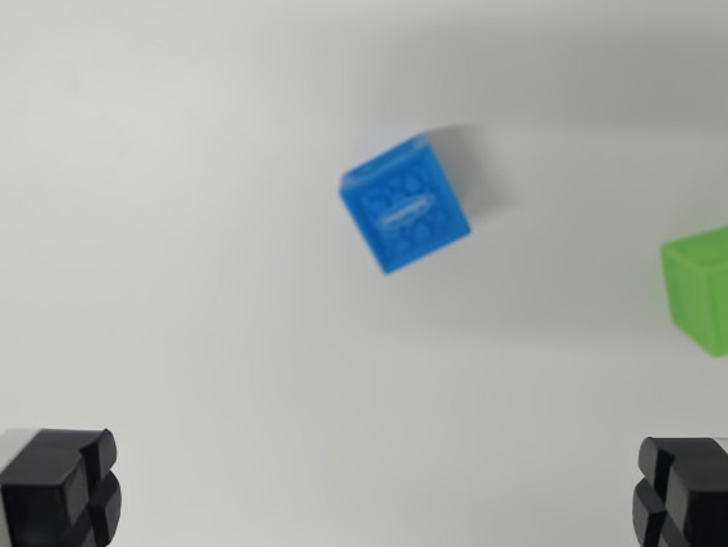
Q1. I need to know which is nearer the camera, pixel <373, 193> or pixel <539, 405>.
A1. pixel <373, 193>

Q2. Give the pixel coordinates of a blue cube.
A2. <406, 205>

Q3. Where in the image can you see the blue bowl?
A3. No blue bowl in view, so I can't say.

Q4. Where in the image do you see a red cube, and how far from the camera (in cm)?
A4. I can't tell, because I don't see any red cube.

